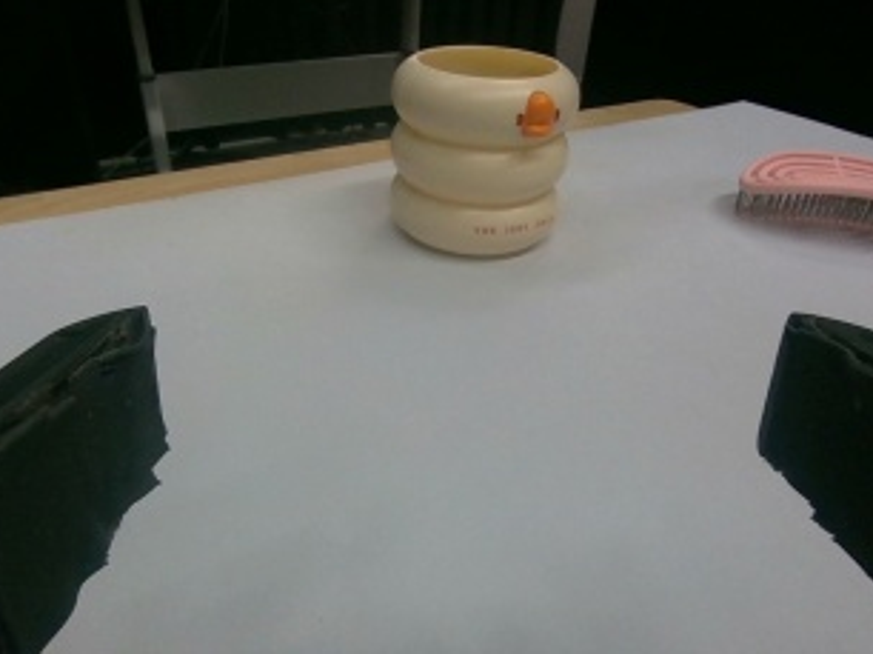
- the cup, width
Use inches.
- ~3.8 inches
- What's the distance to the cup from the camera position? Use inches.
- ~12.6 inches
